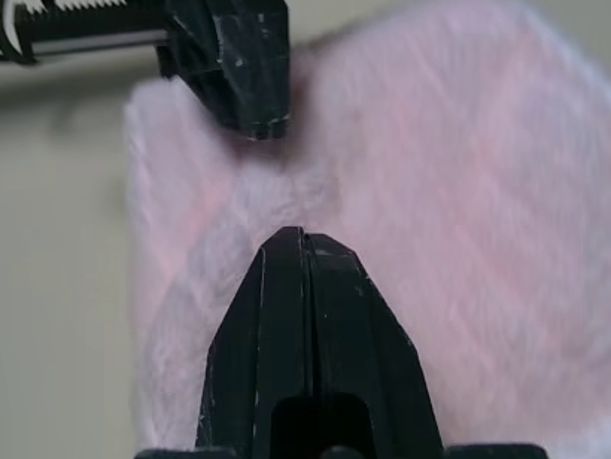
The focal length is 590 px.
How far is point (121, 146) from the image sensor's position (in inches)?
9.67

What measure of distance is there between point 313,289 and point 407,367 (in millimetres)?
21

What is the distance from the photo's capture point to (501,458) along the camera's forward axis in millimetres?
68

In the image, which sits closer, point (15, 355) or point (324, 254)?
point (324, 254)

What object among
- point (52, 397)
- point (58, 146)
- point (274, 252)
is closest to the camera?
point (274, 252)

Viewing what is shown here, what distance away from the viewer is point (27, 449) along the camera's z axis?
143mm

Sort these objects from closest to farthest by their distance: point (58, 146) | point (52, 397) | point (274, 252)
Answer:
1. point (274, 252)
2. point (52, 397)
3. point (58, 146)

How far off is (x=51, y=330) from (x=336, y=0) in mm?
283

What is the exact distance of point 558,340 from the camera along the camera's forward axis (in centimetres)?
13.2

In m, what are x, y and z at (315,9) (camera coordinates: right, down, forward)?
(0.006, -0.137, 0.359)

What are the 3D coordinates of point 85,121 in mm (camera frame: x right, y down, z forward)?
(-103, -51, 263)

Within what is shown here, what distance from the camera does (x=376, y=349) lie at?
90 millimetres

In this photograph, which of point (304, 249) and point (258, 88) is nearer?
point (304, 249)

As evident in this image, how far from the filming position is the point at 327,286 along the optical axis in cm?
10.3

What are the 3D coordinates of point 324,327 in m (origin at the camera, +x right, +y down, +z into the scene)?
(0.003, 0.015, 0.093)

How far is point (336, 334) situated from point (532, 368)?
0.058 metres

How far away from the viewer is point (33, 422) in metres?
0.148

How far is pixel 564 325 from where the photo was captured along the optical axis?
5.24 inches

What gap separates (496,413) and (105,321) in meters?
0.111

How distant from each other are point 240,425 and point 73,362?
4.10 inches

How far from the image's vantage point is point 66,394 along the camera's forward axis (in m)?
0.155

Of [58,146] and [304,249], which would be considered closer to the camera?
[304,249]

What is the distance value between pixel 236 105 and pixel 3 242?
10.6 centimetres
